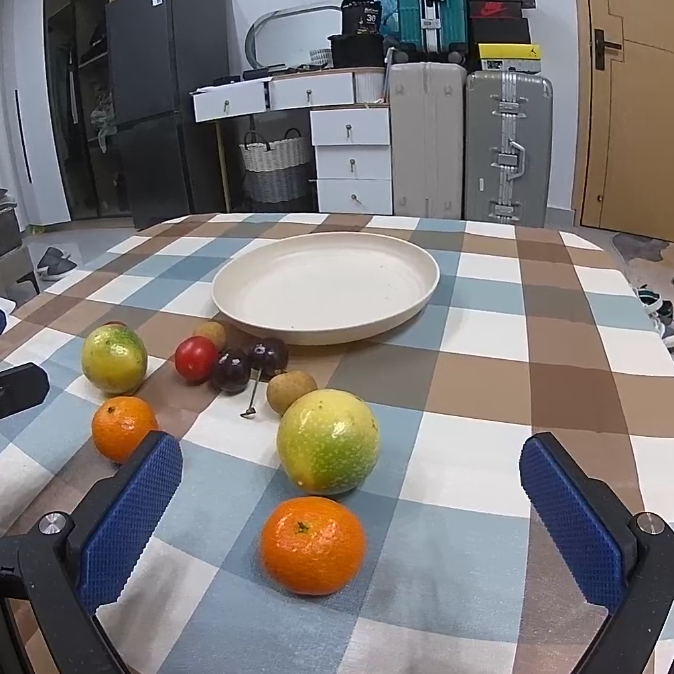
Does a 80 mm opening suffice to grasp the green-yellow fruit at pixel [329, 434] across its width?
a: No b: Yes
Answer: b
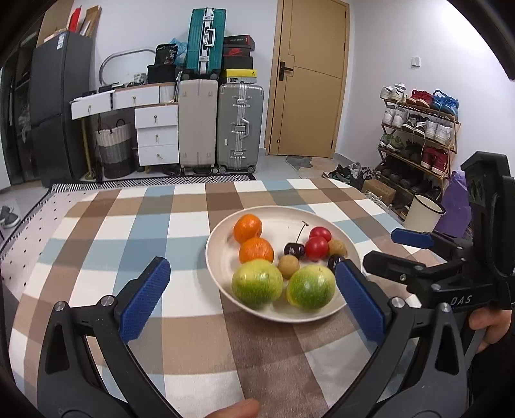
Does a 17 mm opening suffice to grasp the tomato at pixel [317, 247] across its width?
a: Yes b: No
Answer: b
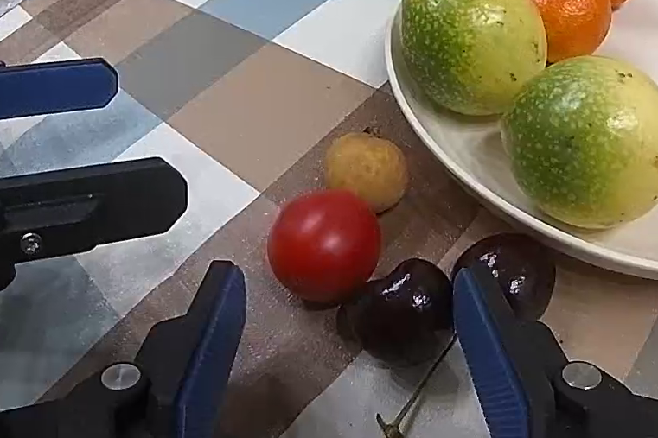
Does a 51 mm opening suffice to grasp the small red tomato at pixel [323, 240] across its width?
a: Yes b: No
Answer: a
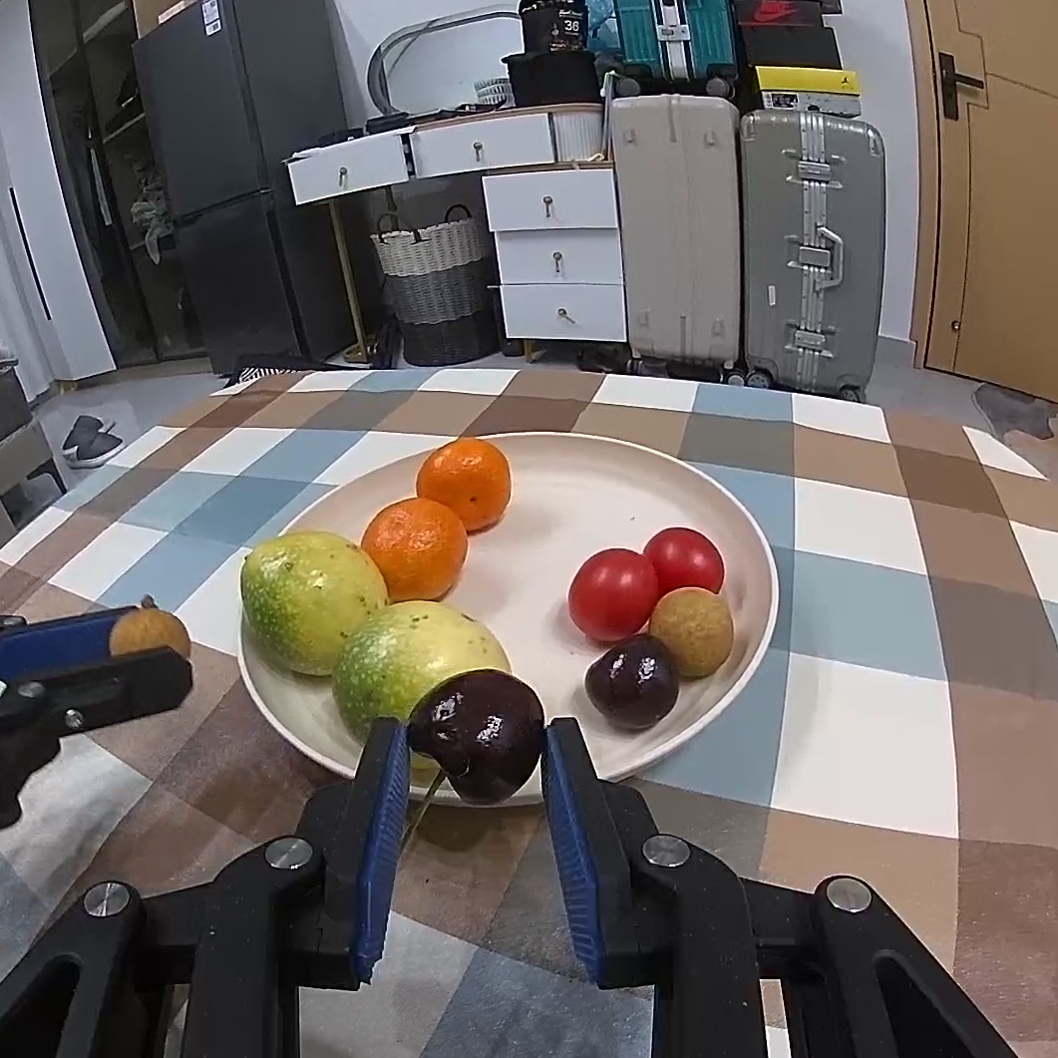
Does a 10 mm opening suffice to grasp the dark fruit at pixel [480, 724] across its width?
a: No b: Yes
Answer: a
